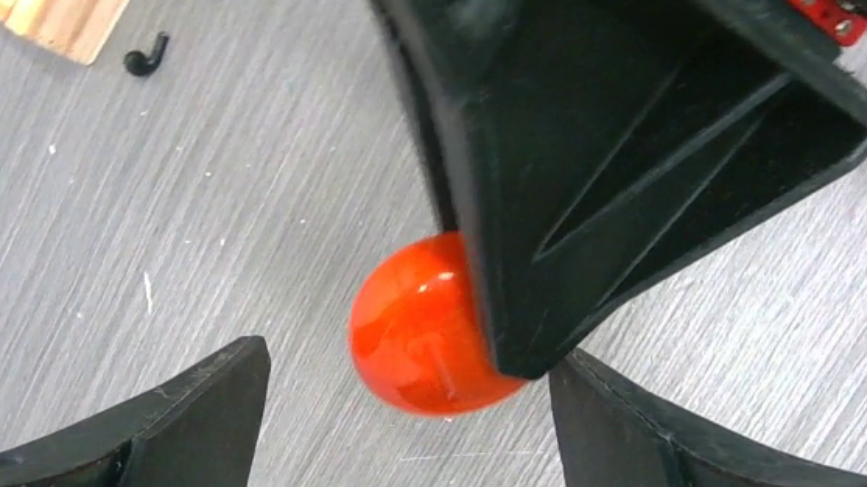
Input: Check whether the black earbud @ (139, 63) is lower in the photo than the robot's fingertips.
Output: no
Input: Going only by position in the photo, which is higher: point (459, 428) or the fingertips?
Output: the fingertips
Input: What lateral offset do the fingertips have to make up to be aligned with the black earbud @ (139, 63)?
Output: 0.166 m left
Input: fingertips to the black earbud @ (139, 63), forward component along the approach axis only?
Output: 0.255 m
